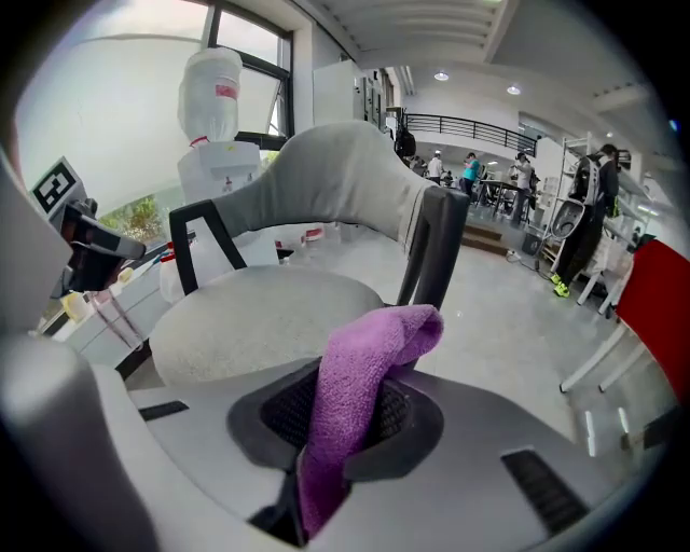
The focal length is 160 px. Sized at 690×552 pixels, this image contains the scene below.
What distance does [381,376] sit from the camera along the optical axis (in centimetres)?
7.7

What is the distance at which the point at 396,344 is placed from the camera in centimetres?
8.3

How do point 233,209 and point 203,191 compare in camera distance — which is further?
point 203,191

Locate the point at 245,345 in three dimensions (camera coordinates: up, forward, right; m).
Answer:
(-0.094, 0.205, -0.138)

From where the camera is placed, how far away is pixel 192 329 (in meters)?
0.216

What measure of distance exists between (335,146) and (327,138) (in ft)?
0.120

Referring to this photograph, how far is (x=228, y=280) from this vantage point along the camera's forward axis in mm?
351

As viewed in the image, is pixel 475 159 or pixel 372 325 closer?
pixel 372 325

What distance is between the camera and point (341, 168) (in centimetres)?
36.2

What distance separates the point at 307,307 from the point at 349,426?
8.71 inches

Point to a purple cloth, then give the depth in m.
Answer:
(362,392), 0.074 m

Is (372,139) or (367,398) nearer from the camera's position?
(367,398)

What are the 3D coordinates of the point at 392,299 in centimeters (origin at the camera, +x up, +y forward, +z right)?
(-12.5, 100.6, 32.6)

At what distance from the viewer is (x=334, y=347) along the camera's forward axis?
8.8 centimetres

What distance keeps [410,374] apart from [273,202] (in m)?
0.494

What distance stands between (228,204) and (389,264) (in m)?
1.248

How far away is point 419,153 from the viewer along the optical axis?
4168mm

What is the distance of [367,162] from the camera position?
0.311 meters
